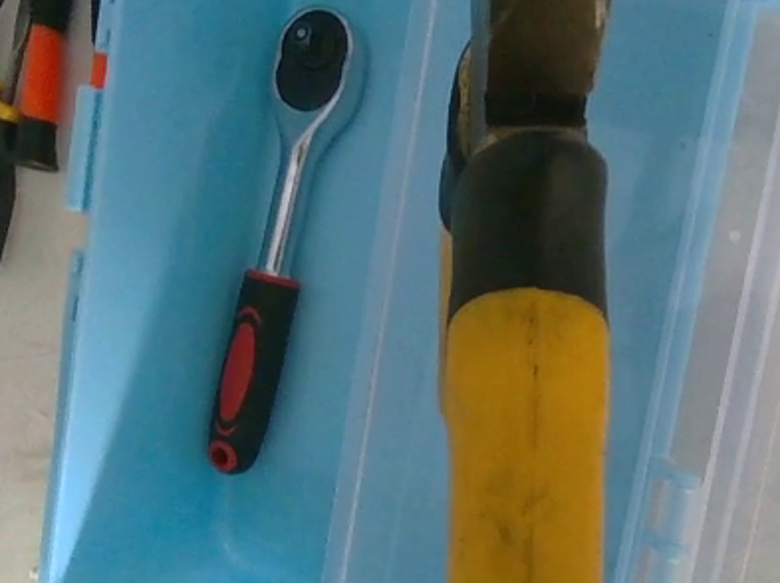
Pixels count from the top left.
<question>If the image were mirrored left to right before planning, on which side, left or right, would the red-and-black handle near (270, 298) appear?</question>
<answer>right</answer>
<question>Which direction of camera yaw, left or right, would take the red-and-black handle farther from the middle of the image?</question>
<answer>right</answer>
